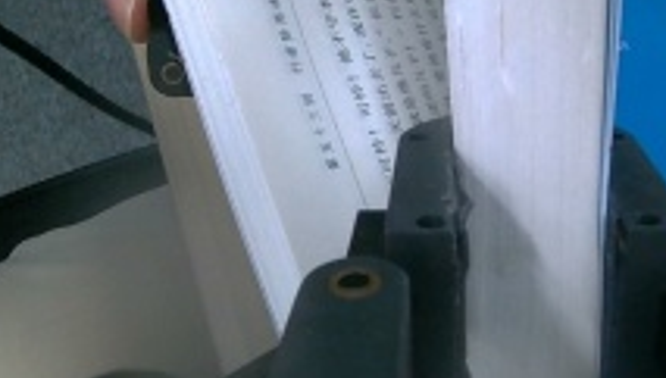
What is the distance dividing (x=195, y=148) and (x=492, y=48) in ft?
0.831

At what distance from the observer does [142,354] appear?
0.373 meters

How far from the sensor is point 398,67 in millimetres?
153

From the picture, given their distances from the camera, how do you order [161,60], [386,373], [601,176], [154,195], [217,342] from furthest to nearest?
[154,195] > [217,342] > [161,60] > [601,176] > [386,373]

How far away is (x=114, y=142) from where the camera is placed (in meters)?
1.229

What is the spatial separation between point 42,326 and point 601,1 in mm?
370

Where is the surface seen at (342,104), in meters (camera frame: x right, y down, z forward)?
(0.002, -0.018, 0.144)

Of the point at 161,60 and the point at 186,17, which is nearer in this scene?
the point at 186,17

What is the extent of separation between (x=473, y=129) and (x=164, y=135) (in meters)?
0.260

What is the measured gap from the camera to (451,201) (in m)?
0.082

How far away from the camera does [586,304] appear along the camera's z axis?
82 millimetres

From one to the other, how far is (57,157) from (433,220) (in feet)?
4.114

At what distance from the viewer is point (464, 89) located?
3.33 inches

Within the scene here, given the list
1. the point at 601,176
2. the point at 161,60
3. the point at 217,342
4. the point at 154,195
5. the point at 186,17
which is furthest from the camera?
the point at 154,195

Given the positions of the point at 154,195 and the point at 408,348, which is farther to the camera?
the point at 154,195

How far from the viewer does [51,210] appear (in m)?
0.509

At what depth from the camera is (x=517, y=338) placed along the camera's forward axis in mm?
87

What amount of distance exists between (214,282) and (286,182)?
18.7 cm

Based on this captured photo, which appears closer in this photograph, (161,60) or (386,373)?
(386,373)

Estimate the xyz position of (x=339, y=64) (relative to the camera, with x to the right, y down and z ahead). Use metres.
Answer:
(0.002, -0.027, 0.147)

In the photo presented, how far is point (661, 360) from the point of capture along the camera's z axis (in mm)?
77

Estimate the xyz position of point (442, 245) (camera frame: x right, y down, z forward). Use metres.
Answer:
(0.012, 0.006, 0.076)
